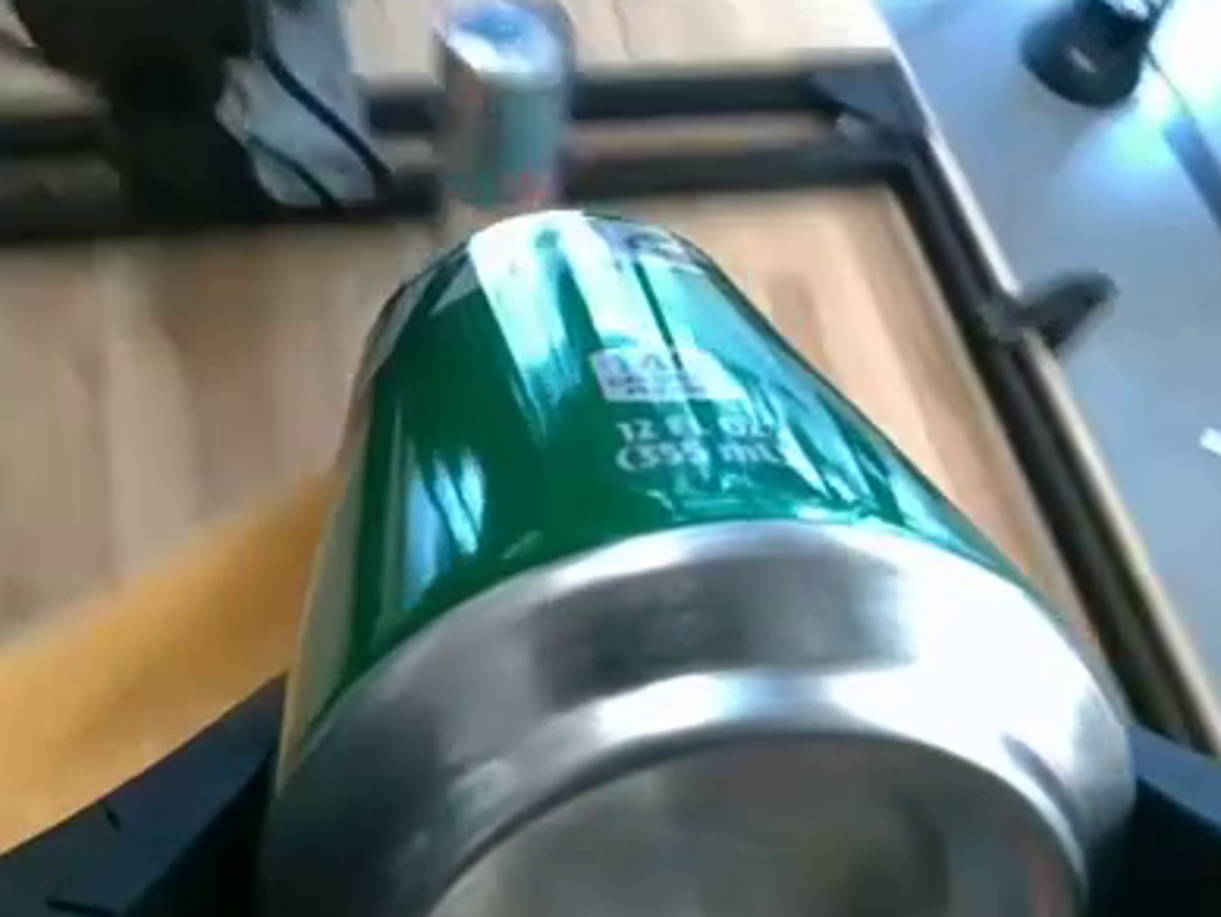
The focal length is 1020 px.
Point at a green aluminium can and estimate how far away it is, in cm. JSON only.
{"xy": [704, 739], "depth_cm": 6.4}
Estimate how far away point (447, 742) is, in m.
0.067
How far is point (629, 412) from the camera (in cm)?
8.3
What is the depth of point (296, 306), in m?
0.474
